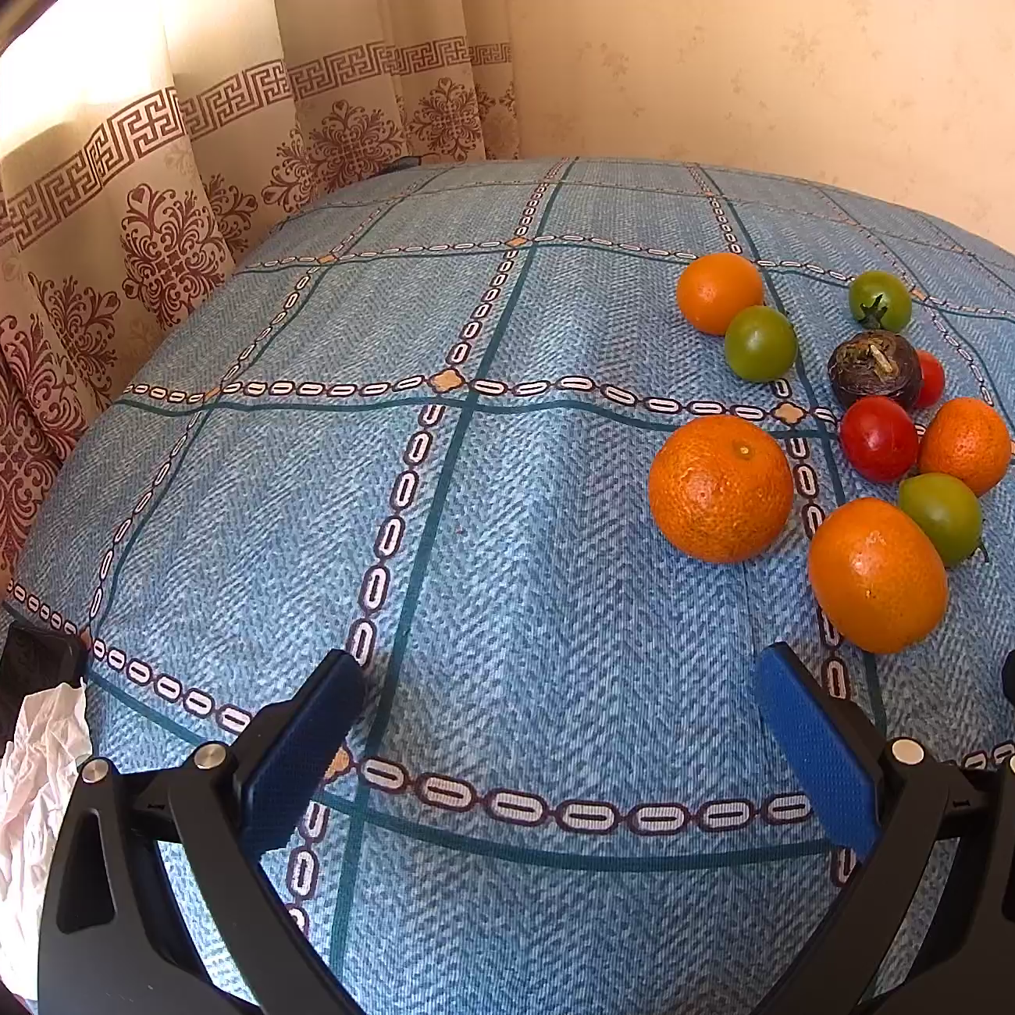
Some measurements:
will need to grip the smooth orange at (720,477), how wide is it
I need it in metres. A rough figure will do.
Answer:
0.04
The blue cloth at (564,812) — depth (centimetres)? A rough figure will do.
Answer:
9
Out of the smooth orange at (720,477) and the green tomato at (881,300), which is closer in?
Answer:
smooth orange
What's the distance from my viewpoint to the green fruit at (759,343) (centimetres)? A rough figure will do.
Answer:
15
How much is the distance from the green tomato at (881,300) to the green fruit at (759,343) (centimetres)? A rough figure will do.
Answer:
9
